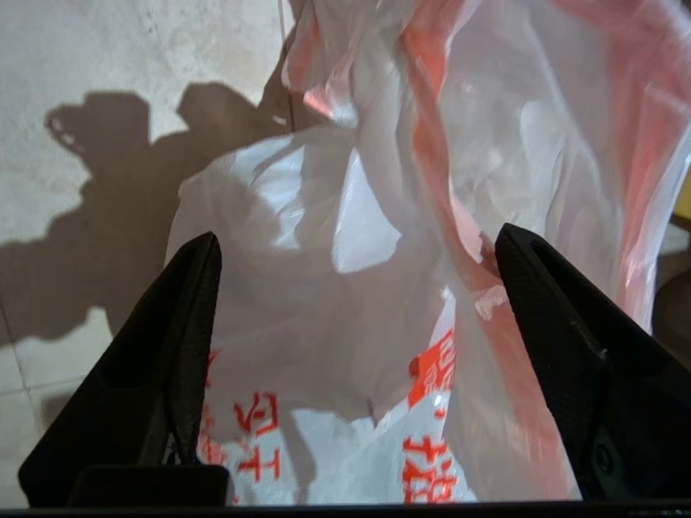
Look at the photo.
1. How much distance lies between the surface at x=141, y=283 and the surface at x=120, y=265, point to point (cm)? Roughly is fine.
Best guess: 3 cm.
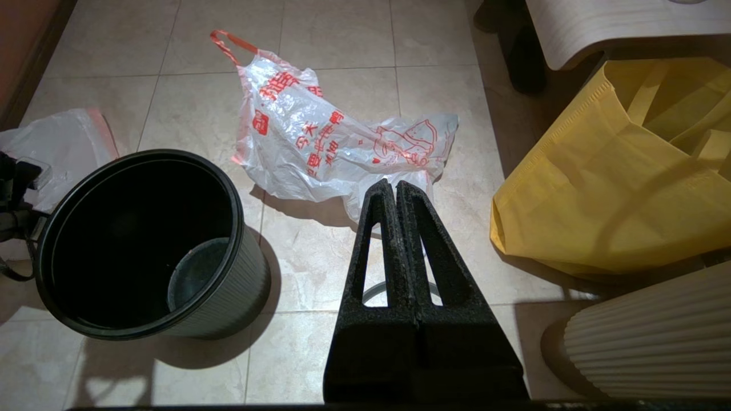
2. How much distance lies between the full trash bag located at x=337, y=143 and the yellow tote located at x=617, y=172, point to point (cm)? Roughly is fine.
Best guess: 41 cm.
